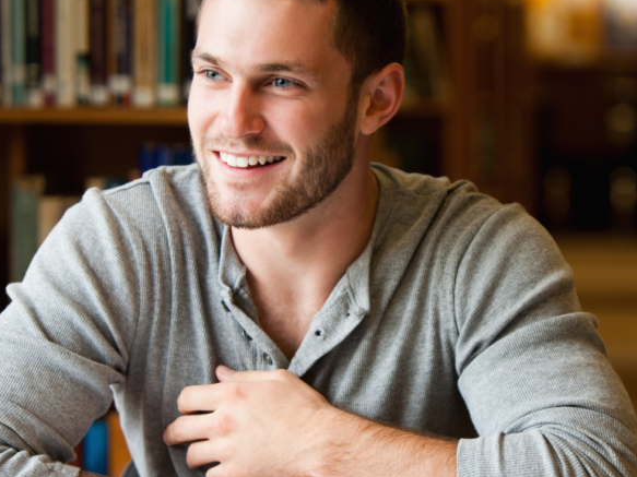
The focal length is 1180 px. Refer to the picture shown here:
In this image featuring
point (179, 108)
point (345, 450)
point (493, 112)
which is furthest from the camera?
point (493, 112)

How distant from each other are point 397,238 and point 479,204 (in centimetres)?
13

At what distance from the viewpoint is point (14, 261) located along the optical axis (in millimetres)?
2198

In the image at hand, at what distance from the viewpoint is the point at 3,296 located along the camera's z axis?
2.28 meters

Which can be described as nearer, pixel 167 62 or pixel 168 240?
pixel 168 240

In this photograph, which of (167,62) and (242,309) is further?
(167,62)

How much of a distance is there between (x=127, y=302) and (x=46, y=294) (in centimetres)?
9

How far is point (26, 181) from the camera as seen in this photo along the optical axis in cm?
219

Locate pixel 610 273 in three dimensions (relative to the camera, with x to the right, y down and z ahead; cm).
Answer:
(215, 26, 865)

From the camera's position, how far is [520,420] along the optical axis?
1249 mm

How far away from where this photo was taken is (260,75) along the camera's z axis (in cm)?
131

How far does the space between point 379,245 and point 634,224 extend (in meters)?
10.1

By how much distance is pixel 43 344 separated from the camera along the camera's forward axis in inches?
51.8

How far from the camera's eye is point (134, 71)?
2129 millimetres

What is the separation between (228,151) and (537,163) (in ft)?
32.4

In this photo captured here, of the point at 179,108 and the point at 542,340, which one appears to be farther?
the point at 179,108

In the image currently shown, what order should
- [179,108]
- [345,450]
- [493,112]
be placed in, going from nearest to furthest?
1. [345,450]
2. [179,108]
3. [493,112]

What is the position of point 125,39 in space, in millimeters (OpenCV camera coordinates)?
(-344, -354, 2135)

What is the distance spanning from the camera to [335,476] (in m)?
1.21

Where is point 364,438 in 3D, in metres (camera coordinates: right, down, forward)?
(0.05, 0.21, 1.22)

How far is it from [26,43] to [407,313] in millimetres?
1069

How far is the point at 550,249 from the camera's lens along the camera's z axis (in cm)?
142

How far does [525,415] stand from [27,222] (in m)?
1.21
